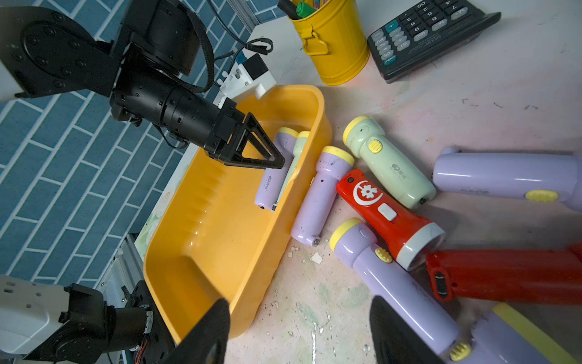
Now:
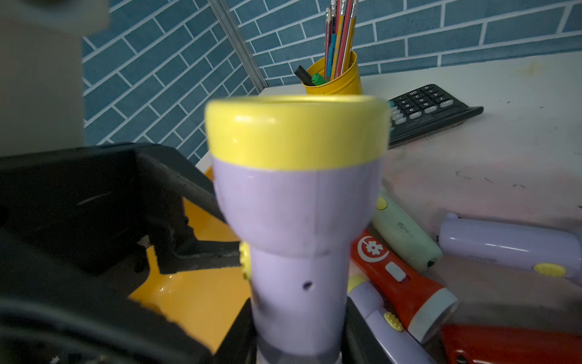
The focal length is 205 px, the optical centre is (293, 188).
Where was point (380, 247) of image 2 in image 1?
[374, 190]
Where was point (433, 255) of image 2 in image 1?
[425, 192]
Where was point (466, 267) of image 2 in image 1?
[461, 200]
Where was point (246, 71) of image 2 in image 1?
[232, 7]
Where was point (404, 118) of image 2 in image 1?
[407, 42]
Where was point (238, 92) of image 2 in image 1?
[228, 37]
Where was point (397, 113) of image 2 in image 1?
[401, 36]
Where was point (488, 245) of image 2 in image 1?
[482, 178]
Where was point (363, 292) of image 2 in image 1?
[357, 232]
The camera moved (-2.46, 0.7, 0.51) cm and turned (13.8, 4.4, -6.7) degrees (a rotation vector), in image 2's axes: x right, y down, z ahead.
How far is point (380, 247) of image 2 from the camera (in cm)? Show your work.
In image 1: (374, 190)
Lens distortion: small
Corrected for the turn = (374, 190) rotated by (-13.8, -4.4, 6.7) degrees = (355, 248)
Parallax in x = 355 - 380 = -25 px
Pixels from centre = 355 - 293 = 62 px
Depth = (focal length · move right - pixels from centre · move ahead) / parallax = (205 · (-2.46) - 62 · 0.51) / (-25) = (-504.3 - 31.62) / (-25) = -535.92 / (-25) = 21.4 cm
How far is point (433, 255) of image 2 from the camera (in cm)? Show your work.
In image 1: (425, 192)
Lens distortion: small
Corrected for the turn = (425, 192) rotated by (-13.8, -4.4, 6.7) degrees = (405, 256)
Parallax in x = 405 - 433 = -28 px
Pixels from centre = 405 - 293 = 112 px
Depth = (focal length · move right - pixels from centre · move ahead) / parallax = (205 · (-2.46) - 112 · 0.51) / (-28) = (-504.3 - 57.12) / (-28) = -561.42 / (-28) = 20.1 cm
